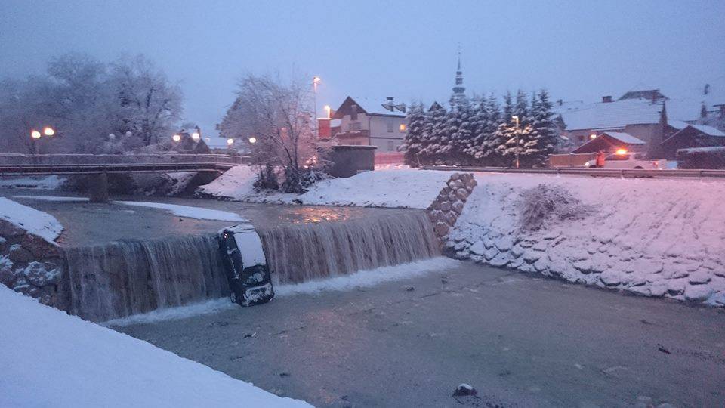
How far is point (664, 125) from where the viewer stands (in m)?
53.5

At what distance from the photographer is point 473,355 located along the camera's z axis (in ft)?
31.4

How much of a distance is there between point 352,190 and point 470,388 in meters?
19.8

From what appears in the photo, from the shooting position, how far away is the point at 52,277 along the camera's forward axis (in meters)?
10.4

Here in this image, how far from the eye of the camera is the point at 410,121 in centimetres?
4584

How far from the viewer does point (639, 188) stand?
17.8m

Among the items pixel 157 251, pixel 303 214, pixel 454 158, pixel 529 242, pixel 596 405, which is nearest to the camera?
pixel 596 405

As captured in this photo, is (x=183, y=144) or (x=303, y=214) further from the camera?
(x=183, y=144)

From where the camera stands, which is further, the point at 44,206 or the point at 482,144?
the point at 482,144

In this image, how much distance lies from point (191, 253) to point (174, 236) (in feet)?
3.05

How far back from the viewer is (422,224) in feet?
65.2

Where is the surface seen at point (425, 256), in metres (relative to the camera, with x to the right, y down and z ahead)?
(2.49, 2.07, 18.97)

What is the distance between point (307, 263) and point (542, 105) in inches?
1173

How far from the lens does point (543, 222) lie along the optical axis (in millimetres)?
18234

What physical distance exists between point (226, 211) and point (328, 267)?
1057cm

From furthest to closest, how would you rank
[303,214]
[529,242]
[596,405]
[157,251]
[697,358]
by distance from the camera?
[303,214] → [529,242] → [157,251] → [697,358] → [596,405]

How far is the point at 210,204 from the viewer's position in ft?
96.7

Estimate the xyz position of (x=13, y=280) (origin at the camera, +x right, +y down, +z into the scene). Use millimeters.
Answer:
(-6985, 1536, 9633)

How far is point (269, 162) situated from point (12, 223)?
799 inches

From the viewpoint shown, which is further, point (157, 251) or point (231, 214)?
point (231, 214)

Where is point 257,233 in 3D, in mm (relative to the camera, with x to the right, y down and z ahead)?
(-2988, 846, 13633)

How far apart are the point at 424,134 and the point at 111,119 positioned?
27332 mm

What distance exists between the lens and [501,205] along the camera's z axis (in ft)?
67.4
